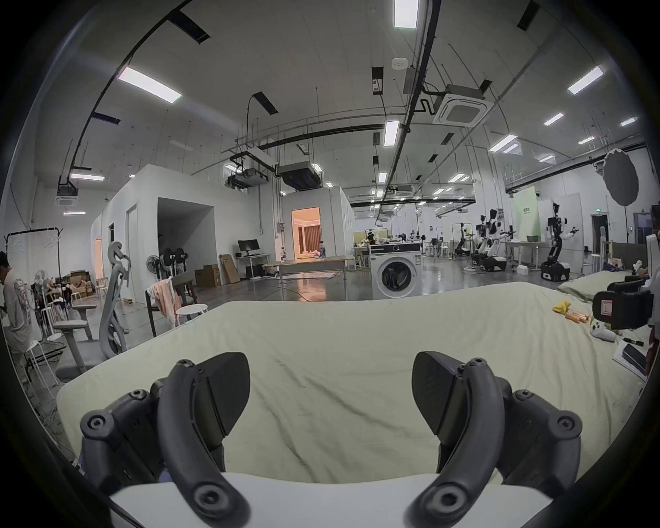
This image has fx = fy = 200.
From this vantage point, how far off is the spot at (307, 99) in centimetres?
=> Approx. 436 centimeters.
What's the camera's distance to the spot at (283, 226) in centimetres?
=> Approx. 739 centimeters.
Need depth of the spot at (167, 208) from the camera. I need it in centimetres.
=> Approx. 397 centimeters.
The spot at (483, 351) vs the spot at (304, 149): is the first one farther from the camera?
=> Nope.
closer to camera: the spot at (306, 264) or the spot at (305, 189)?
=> The spot at (306, 264).
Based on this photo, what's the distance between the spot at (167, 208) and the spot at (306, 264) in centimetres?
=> Approx. 483 centimeters.
